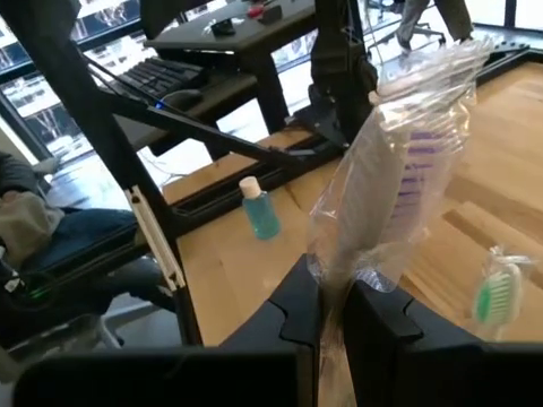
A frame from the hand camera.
The camera sees the wrapped purple toothbrush at x=410, y=147 at a depth of 76 millimetres.
The camera sees pixel x=180, y=63 at a depth of 1046 millimetres.
Along the camera's viewing axis, pixel x=98, y=196 is 2722 millimetres out.
In the comparison between pixel x=390, y=302 and pixel x=424, y=386, the closer to the camera is pixel x=424, y=386.
The distance between the lens and pixel x=406, y=228 is 83 millimetres.
Pixel x=529, y=161 appears at a camera distance of 455 millimetres.
